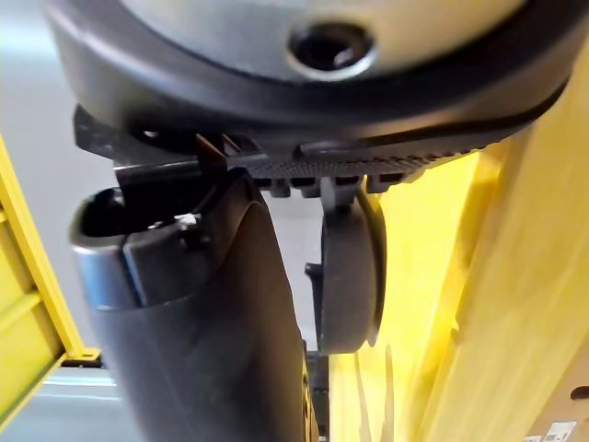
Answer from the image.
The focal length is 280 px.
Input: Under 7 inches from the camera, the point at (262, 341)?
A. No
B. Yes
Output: B.
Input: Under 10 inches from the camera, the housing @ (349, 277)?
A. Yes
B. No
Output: A.
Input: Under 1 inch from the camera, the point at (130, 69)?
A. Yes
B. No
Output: B.
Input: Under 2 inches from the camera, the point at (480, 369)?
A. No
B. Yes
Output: A.
